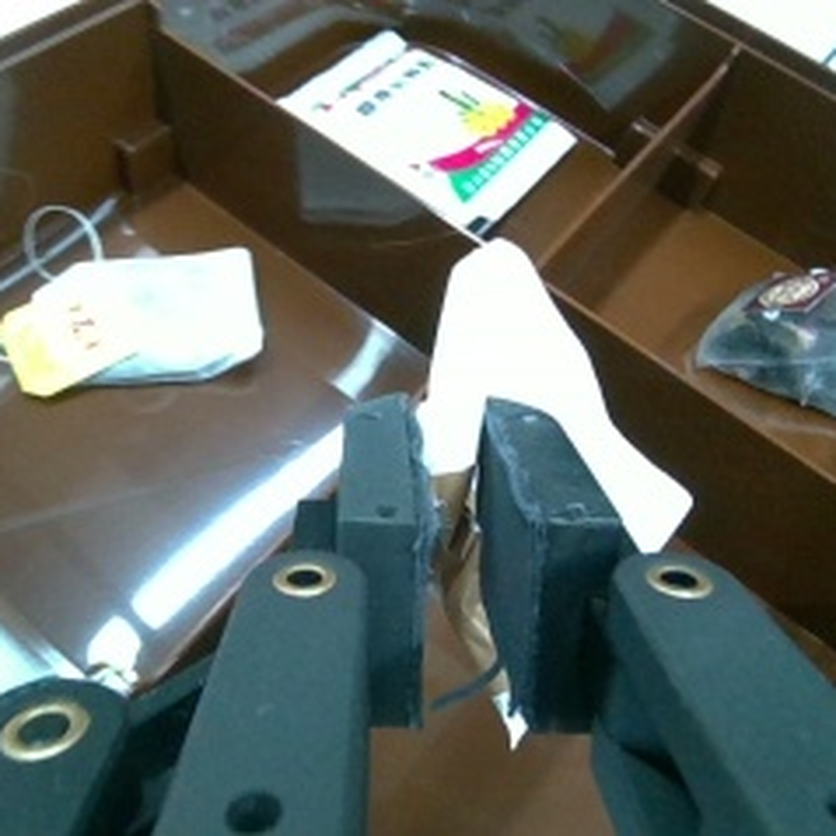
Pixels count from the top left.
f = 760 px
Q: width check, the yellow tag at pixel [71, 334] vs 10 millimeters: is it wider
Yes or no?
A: Yes
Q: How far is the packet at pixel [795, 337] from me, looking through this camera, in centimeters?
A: 21.7 centimeters
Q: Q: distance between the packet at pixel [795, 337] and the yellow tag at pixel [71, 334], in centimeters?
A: 20.0 centimeters
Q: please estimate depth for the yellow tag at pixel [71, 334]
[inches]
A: 7.7 inches
